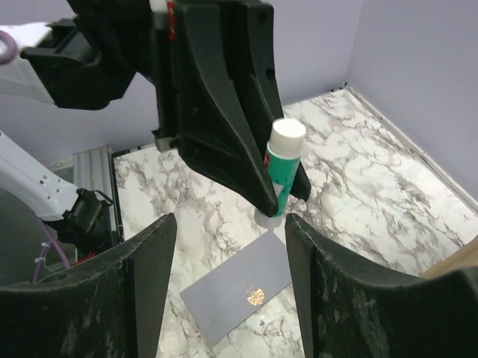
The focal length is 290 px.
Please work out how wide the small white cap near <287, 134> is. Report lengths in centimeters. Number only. 1.7
